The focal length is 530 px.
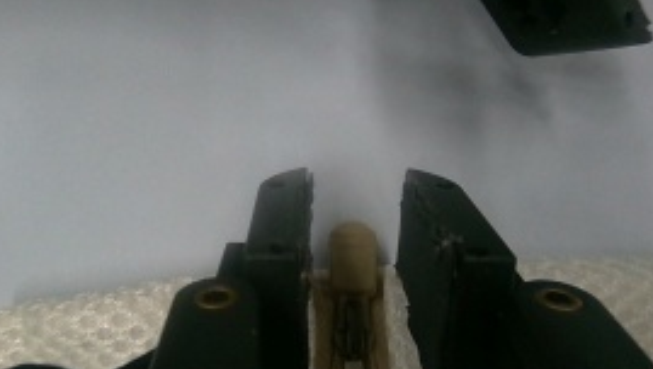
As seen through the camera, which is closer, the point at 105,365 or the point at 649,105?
the point at 105,365

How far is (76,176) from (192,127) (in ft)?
0.102

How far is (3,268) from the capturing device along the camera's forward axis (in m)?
0.121

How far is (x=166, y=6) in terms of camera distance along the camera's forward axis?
0.140m

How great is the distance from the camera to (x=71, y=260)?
12.2cm

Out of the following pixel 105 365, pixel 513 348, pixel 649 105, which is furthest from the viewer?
pixel 649 105

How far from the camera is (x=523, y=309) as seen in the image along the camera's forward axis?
65 millimetres

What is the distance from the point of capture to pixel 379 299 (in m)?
0.117

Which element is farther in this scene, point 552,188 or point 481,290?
point 552,188

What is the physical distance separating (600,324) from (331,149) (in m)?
0.078

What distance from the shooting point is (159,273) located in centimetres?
12.1

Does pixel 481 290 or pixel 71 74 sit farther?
pixel 71 74

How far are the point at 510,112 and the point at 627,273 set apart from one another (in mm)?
45

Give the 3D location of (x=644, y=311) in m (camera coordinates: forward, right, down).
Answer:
(0.116, 0.068, 0.027)

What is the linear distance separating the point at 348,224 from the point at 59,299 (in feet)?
0.221

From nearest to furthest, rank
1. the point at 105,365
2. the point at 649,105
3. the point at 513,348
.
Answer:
1. the point at 513,348
2. the point at 105,365
3. the point at 649,105

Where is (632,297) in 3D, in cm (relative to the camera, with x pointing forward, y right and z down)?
(11.7, 6.6, 2.5)

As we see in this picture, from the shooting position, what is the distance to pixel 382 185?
0.126 meters

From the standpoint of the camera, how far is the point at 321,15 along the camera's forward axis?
0.139 metres

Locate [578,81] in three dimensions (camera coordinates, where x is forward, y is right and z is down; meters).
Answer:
(0.133, 0.062, -0.026)

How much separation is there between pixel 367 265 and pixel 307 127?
0.124 ft

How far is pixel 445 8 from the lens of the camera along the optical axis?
13.9 cm

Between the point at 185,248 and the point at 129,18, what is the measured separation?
65 mm
